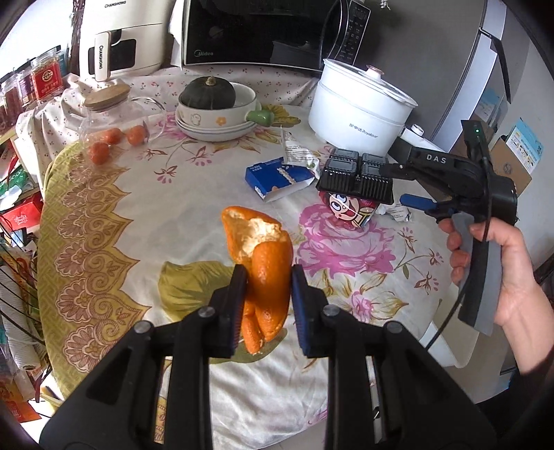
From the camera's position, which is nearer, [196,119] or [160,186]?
[160,186]

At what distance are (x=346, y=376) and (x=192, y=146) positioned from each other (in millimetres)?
389

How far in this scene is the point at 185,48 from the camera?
29.7 cm

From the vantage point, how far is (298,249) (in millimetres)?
267

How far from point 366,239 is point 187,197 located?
265 mm

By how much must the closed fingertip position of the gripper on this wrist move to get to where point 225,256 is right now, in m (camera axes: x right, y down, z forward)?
(-0.049, 0.010, 0.110)

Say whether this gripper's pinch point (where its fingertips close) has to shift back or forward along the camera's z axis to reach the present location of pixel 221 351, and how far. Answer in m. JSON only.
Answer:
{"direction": "back", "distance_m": 0.067}

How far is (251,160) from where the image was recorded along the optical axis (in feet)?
1.17

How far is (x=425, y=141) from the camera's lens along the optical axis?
396 mm

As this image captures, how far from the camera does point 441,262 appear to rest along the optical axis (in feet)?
0.94

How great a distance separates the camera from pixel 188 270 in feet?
0.72

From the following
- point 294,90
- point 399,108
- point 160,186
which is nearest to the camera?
point 160,186

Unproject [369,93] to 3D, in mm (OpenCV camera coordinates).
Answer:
(186, -227, 309)

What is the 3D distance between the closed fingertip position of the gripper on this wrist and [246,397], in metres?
0.14

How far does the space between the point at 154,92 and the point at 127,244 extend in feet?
1.17

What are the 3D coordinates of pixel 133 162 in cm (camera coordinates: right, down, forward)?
(-23.0, -9.6, 30.6)

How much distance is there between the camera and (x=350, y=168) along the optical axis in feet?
0.90

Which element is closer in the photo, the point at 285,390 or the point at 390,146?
the point at 285,390

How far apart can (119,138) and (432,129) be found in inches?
30.88

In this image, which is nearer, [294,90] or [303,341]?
[303,341]

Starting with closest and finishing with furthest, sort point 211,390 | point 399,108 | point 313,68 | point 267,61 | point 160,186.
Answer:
1. point 211,390
2. point 160,186
3. point 399,108
4. point 267,61
5. point 313,68

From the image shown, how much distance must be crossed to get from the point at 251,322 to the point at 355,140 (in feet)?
1.31

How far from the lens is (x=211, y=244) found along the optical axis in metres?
0.25

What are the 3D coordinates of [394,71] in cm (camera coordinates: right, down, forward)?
(41.2, -47.8, 47.5)

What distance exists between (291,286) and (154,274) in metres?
0.17

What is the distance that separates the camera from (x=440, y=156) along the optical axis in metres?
0.15

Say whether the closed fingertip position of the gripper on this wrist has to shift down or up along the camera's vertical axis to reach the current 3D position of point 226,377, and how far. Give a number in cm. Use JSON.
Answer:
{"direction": "down", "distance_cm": 11.6}
